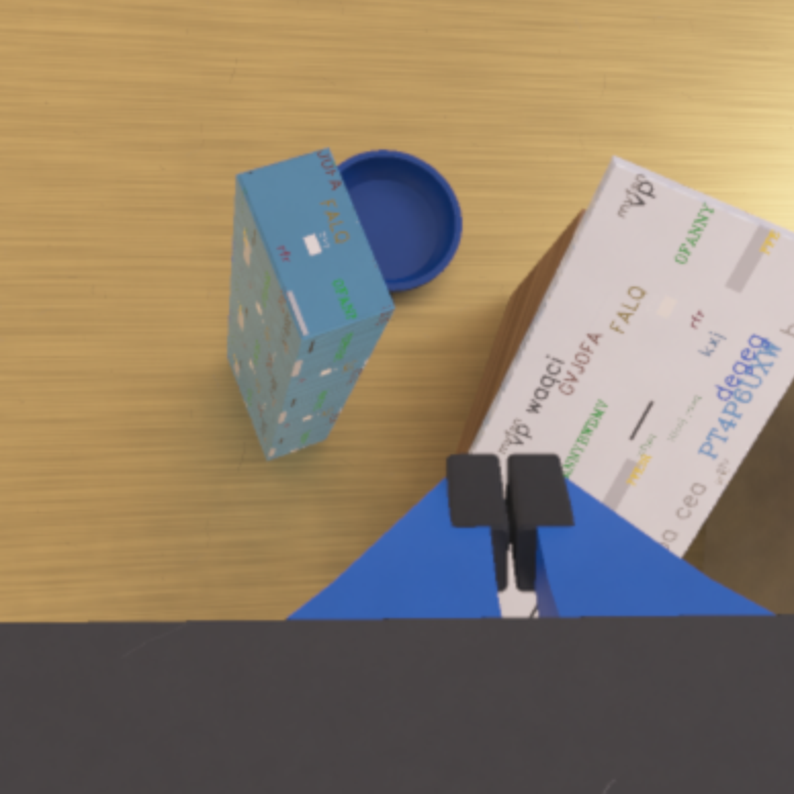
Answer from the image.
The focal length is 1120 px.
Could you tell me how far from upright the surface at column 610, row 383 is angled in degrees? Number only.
46
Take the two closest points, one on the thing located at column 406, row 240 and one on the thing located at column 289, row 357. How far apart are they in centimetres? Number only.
3.1
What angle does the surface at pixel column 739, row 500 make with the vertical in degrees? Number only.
0
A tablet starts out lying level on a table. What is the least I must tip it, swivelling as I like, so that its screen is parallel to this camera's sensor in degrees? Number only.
16
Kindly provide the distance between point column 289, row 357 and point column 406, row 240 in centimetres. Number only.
17.5
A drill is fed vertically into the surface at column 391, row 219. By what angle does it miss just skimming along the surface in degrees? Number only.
90
